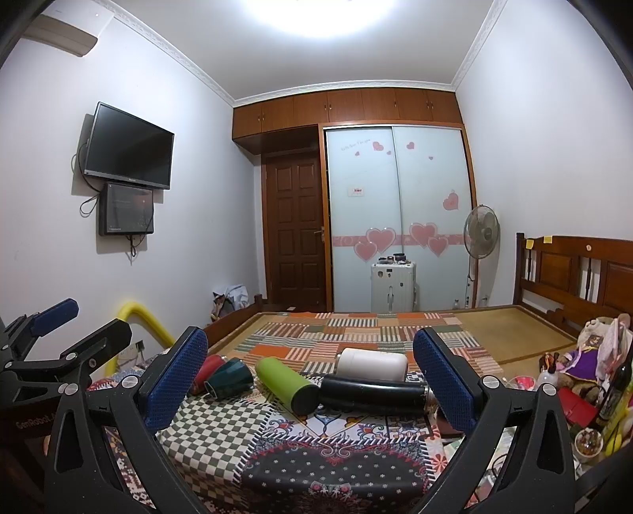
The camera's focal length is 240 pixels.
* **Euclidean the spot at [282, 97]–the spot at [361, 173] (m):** 1.3
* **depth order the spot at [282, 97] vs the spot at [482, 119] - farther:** spot at [282, 97]
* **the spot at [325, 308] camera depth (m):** 2.9
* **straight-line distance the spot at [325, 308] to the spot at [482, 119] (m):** 2.7
